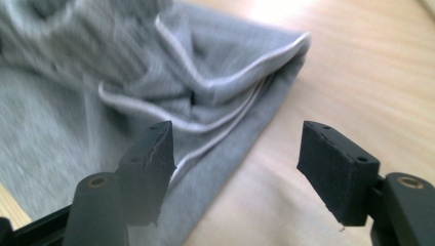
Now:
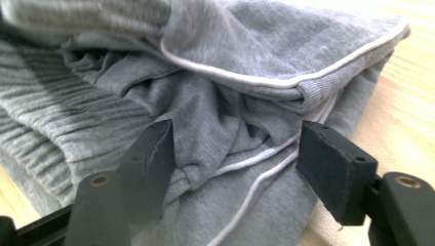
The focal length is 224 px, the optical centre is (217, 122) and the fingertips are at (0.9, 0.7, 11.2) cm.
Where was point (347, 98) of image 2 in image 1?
[266, 95]
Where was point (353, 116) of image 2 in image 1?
[267, 111]
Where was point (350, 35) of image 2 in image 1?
[255, 48]
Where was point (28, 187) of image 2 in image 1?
out of view
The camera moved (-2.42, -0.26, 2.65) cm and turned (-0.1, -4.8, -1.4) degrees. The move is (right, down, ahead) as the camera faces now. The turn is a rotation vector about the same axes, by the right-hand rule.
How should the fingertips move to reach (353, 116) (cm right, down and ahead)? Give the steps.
In image 1: (267, 111)
Lens distortion: small
Without the rotation = (267, 111) rotated by (0.1, 4.8, 1.4) degrees = (287, 112)
Shift in x = 287 - 353 = -66 px
Pixels from centre = 287 - 217 = 70 px
Depth = (focal length * move right - pixels from centre * move ahead) / shift = (224 * (-2.42) - 70 * 2.65) / (-66) = (-542.08 - 185.5) / (-66) = -727.58 / (-66) = 11.0 cm
Right of the camera = (x - centre x) * depth / focal length = (353 - 217) * 11.0 / 224 = 6.7 cm
Down from the camera = (y - centre y) * depth / focal length = (116 - 122) * 11.0 / 224 = -0.3 cm
Offset = (right, down, depth) - fingertips = (6.7, -0.3, 11.0) - (0.9, 0.7, 11.2) = (5.8, -1.0, -0.2) cm
Between the fingers? no
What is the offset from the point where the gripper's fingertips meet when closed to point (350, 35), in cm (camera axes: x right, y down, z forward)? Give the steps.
In image 1: (255, 48)
Lens distortion: small
Without the rotation = (255, 48) rotated by (0.1, 4.8, 1.4) degrees = (277, 47)
Shift in x = 277 - 350 = -73 px
Pixels from centre = 277 - 217 = 60 px
Depth = (focal length * move right - pixels from centre * move ahead) / shift = (224 * (-2.42) - 60 * 2.65) / (-73) = (-542.08 - 159) / (-73) = -701.08 / (-73) = 9.6 cm
Right of the camera = (x - centre x) * depth / focal length = (350 - 217) * 9.6 / 224 = 5.7 cm
Down from the camera = (y - centre y) * depth / focal length = (35 - 122) * 9.6 / 224 = -3.7 cm
Offset = (right, down, depth) - fingertips = (5.7, -3.7, 9.6) - (0.9, 0.7, 11.2) = (4.8, -4.4, -1.6) cm
Between the fingers? no
